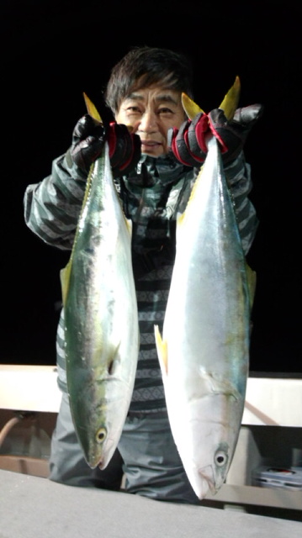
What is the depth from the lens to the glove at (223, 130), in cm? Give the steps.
Edges: (168, 133), (254, 123)
Physical size parallel to the image plane ≈ 13.9 cm
Size in pixels = √((254 − 168)² + (133 − 123)²) = 87 px
Focal length ≈ 400 px
Depth = focal length × physical size ÷ size in pixels = 400 × 13.9 ÷ 87 = 63.9 cm
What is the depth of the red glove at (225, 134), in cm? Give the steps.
Edges: (169, 131), (255, 122)
Physical size parallel to the image plane ≈ 14.0 cm
Size in pixels = √((255 − 169)² + (131 − 122)²) = 86 px
Depth = focal length × physical size ÷ size in pixels = 400 × 14.0 ÷ 86 = 65.1 cm
